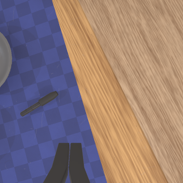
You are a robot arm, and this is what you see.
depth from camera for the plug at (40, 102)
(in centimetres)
Estimated at 21 cm.

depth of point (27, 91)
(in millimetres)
Looks like 222 mm.

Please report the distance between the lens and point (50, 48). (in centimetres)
Maybe 22 cm.

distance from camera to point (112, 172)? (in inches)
The depth is 8 in.

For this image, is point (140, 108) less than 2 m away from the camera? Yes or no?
yes

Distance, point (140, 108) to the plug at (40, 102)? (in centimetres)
I get 81 cm.

